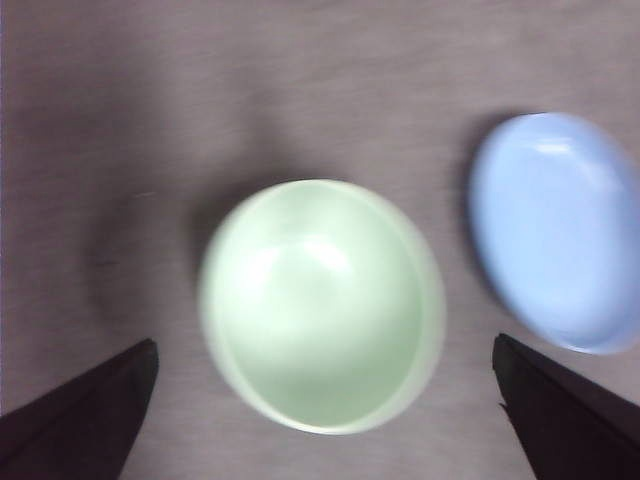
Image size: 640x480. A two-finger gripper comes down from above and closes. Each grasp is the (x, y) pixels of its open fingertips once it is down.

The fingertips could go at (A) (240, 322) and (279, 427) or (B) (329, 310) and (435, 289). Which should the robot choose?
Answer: B

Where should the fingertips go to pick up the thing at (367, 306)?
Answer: [[317, 323], [334, 443]]

